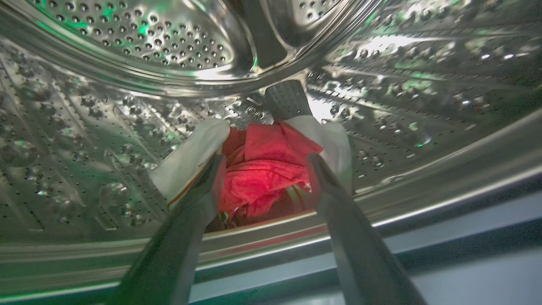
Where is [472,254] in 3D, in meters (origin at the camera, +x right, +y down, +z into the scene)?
(0.115, 0.061, 0.112)

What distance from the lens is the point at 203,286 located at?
0.14 meters

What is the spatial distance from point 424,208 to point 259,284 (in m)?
0.12

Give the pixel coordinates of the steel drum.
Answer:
(127,42)

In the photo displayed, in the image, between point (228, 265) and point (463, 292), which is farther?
point (228, 265)

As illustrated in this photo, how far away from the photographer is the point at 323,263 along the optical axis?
148 millimetres

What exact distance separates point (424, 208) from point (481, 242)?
1.28 inches

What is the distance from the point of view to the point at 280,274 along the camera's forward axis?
0.15 m

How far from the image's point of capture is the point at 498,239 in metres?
0.11

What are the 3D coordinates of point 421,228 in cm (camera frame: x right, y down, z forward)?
(9.9, 5.3, 13.2)

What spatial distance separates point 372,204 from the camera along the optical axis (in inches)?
6.16

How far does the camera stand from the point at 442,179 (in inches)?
5.36

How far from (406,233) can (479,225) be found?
3.9 centimetres

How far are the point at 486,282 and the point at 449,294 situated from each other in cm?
2.0

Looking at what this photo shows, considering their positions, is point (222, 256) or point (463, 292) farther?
point (222, 256)

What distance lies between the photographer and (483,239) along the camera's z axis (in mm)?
110

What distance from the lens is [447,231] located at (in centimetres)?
12.3
